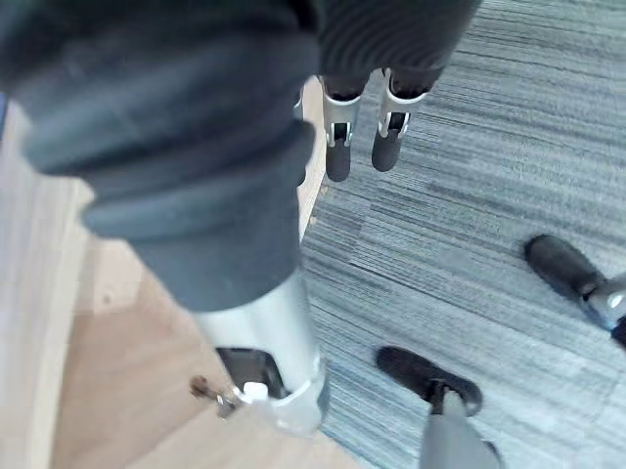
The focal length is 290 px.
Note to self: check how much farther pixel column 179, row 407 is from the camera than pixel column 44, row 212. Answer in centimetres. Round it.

Around 25 centimetres

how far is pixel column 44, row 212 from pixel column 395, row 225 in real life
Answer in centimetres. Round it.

Around 51 centimetres

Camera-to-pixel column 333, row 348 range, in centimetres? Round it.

Around 63 centimetres

